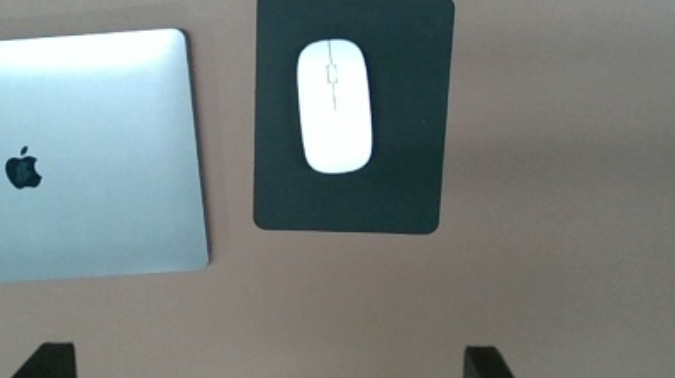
> Name the wider object in real life: the white mouse or the silver laptop.
The silver laptop.
> Tell me whether the white mouse is left or right of the silver laptop in the image.
Right.
> On screen, must the white mouse move down or up to reach the silver laptop?
Down.
